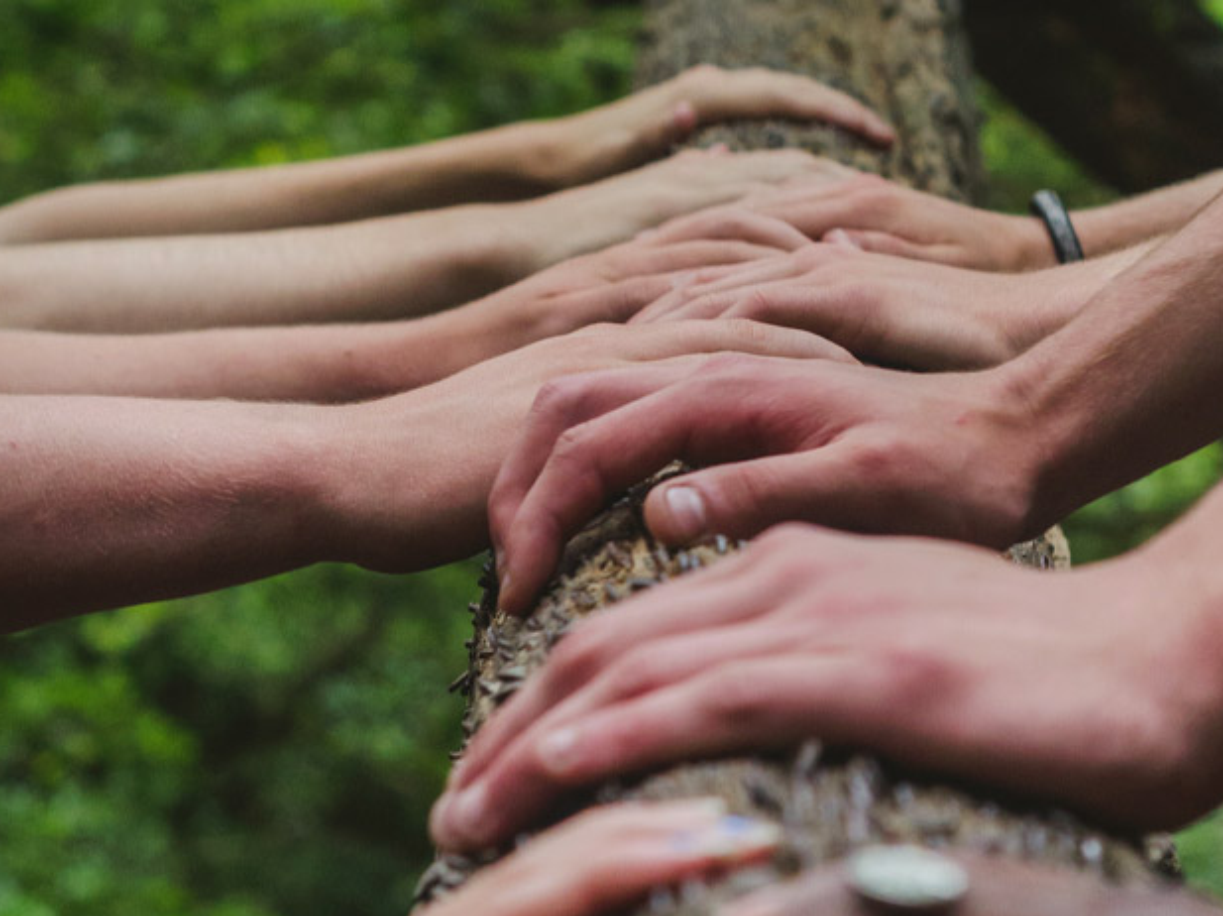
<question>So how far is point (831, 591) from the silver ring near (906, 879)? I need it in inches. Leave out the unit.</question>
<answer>3.6</answer>
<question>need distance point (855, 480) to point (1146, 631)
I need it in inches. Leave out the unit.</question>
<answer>5.0</answer>
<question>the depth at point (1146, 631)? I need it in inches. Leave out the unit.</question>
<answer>18.0</answer>
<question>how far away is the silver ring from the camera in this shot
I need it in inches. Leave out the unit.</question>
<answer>15.7</answer>
